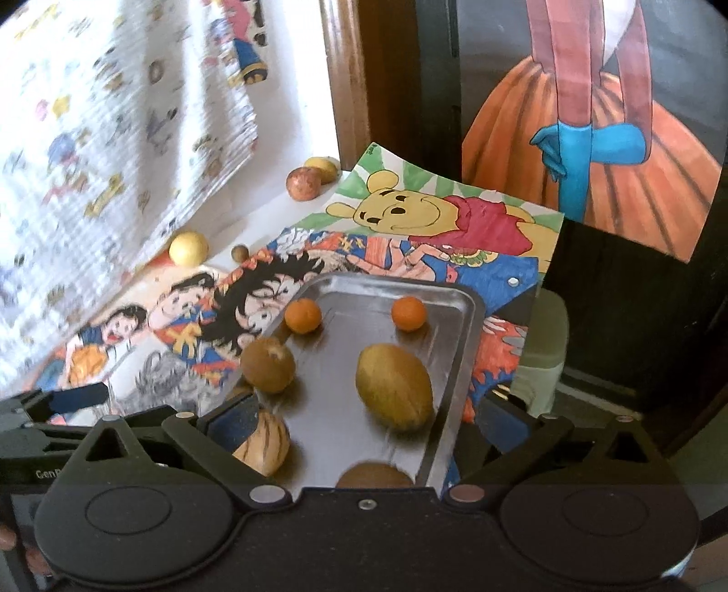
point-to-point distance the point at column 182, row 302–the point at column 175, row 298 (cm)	2
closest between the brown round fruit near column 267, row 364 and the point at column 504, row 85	brown round fruit near column 267, row 364
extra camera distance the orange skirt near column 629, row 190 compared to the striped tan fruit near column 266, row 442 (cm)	30
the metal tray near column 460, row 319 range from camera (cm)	32
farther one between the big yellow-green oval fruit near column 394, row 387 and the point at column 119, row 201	point at column 119, row 201
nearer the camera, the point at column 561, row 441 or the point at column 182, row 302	point at column 561, row 441
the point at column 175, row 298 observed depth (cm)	42
